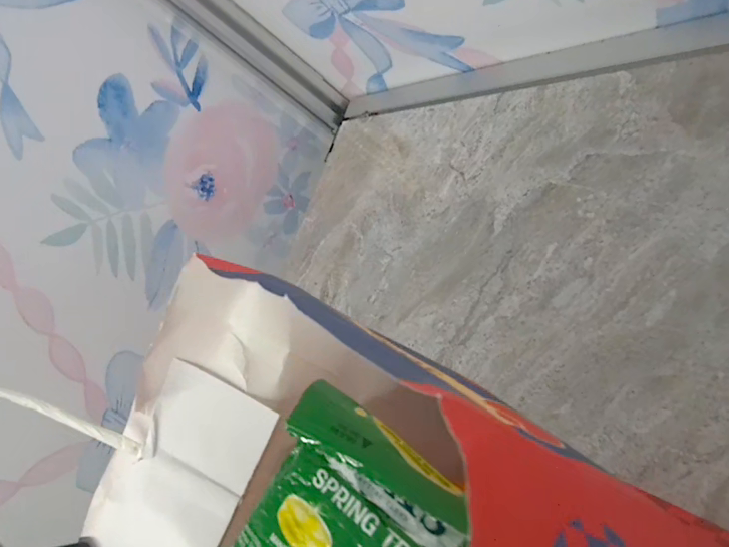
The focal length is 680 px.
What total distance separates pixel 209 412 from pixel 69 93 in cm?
50.1

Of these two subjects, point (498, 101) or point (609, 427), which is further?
point (498, 101)

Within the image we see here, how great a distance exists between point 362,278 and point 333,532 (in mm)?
443

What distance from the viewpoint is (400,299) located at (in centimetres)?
54.5

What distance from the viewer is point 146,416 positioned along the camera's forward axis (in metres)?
0.229

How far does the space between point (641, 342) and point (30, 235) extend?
0.506m

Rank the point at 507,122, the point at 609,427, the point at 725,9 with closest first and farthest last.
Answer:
the point at 609,427
the point at 725,9
the point at 507,122

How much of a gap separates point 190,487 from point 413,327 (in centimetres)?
31.9

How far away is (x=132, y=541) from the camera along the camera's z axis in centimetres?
22.0

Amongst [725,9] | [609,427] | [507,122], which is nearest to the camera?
[609,427]

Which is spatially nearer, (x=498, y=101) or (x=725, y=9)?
(x=725, y=9)

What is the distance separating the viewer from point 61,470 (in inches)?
24.33

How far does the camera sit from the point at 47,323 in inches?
23.87

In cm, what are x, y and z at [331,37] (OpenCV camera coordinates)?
(-3.9, -20.8, 68.1)

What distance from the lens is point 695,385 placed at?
364 mm

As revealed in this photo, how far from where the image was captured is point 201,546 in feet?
0.691

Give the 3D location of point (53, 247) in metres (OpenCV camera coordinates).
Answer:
(-0.299, -0.023, 0.609)

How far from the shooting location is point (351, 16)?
637mm

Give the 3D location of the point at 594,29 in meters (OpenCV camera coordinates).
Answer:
(0.154, -0.156, 0.533)

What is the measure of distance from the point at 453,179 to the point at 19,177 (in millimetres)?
385

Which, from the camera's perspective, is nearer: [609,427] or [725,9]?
[609,427]

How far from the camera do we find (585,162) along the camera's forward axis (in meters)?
0.478

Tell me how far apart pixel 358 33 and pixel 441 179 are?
0.561 ft
